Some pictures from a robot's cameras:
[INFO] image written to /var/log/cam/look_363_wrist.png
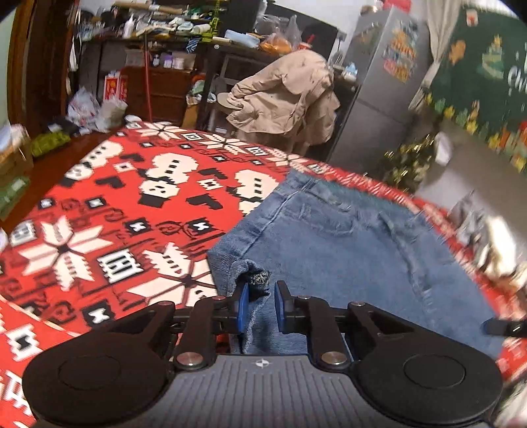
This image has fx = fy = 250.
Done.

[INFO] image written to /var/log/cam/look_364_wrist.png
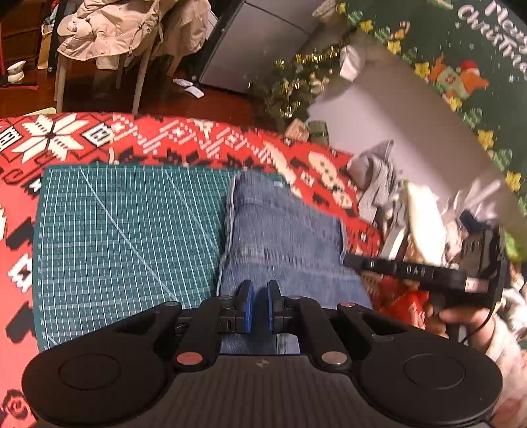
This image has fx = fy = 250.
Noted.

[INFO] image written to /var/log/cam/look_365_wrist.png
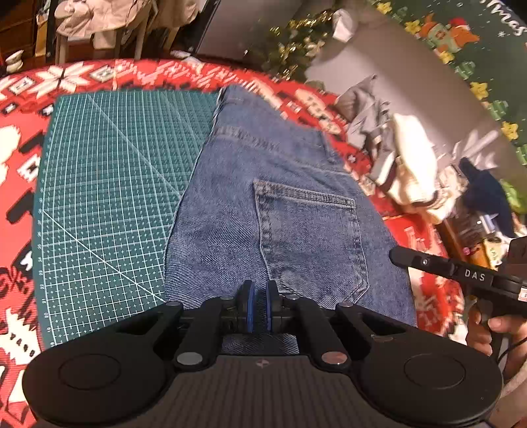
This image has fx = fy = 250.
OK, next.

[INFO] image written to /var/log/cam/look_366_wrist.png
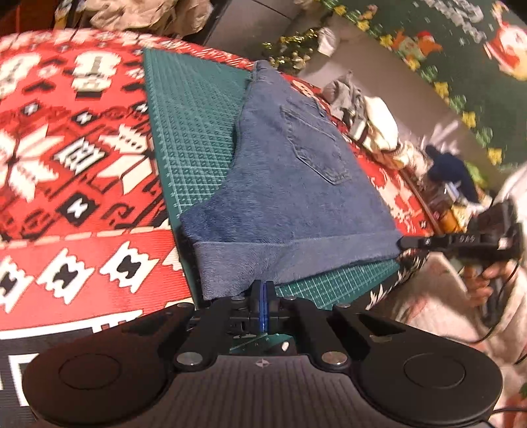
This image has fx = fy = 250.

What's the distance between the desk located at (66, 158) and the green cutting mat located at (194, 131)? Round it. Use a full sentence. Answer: The direct distance between the desk located at (66, 158) and the green cutting mat located at (194, 131) works out to 0.13 m.
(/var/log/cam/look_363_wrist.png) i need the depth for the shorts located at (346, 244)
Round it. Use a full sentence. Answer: Measured from the camera, the shorts located at (346, 244) are 0.29 m away.
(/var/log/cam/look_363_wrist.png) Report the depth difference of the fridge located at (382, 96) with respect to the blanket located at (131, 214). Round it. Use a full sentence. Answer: The fridge located at (382, 96) is farther from the camera than the blanket located at (131, 214) by 1.10 m.
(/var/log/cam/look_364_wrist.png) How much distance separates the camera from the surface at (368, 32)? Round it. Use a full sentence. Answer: The camera is separated from the surface at (368, 32) by 0.78 m.
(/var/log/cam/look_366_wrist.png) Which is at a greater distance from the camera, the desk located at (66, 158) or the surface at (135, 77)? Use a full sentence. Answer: Of the desk located at (66, 158) and the surface at (135, 77), the one farther from the camera is the surface at (135, 77).
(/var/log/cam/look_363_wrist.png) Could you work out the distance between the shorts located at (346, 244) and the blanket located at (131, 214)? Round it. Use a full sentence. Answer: The distance of the shorts located at (346, 244) from the blanket located at (131, 214) is about 0.25 m.
